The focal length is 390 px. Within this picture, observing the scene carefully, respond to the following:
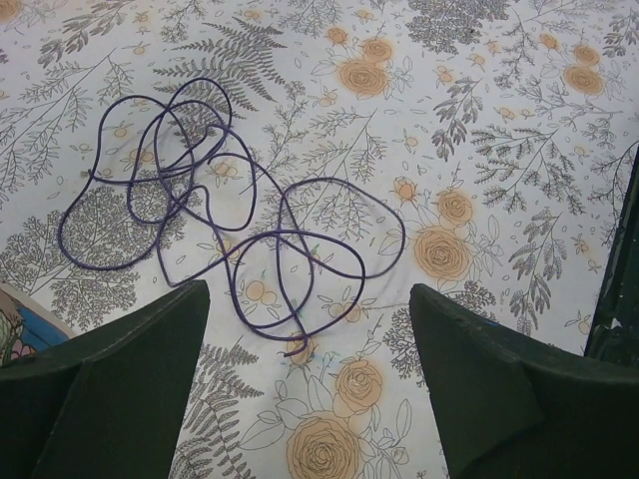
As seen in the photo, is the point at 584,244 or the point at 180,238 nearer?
the point at 180,238

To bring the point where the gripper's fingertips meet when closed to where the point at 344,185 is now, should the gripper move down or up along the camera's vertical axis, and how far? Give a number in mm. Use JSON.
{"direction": "up", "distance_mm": 60}

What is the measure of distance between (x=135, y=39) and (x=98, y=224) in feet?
0.58

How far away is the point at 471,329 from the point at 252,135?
240mm

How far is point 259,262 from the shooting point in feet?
0.82

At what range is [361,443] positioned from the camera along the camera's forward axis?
0.688 feet

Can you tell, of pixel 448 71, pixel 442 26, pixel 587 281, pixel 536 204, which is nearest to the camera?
pixel 587 281

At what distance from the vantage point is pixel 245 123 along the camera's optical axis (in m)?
0.30

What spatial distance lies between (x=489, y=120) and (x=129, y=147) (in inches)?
11.42

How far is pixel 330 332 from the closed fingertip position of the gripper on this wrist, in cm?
9.4

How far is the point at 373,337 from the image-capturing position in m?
0.24

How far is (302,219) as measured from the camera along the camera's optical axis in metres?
0.27

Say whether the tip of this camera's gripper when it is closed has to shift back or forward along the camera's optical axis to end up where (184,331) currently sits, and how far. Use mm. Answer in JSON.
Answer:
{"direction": "back", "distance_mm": 27}

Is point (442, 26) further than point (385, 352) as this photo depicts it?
Yes

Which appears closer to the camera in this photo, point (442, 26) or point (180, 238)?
point (180, 238)

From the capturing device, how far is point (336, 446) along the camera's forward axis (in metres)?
0.21

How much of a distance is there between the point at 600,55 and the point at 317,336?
41.4 cm

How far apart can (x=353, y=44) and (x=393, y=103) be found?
7.7 cm

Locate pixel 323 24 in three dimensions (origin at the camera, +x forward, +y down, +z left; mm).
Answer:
(364, -205, -12)

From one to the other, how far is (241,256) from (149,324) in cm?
15.2

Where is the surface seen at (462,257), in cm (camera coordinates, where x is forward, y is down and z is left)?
(26.9, 1.0, -10.4)

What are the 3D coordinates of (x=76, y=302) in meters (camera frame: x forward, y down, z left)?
(0.225, 0.035, 0.137)

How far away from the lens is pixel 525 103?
348 mm

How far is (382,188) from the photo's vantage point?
28.7 cm

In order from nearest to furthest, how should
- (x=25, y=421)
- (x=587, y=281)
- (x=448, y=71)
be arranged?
1. (x=25, y=421)
2. (x=587, y=281)
3. (x=448, y=71)

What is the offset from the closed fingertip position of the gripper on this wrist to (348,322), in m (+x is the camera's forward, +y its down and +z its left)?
(0.089, 0.031, -0.024)

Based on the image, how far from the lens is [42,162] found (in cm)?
26.4
